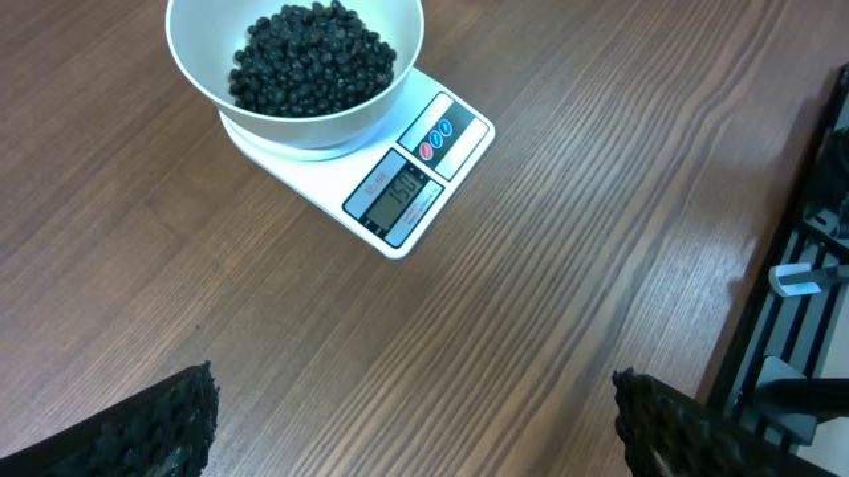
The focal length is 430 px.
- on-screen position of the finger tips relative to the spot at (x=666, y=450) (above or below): Above.
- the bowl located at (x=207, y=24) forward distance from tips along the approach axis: 27.2 cm.
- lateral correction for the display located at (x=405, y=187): Left.
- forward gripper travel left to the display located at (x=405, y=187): 25.6 cm.
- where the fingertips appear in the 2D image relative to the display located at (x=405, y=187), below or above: Below.
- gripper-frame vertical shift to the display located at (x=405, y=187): Down: 4.1 cm.
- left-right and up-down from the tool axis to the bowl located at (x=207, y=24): Left: 15.7 cm / up: 7.7 cm.
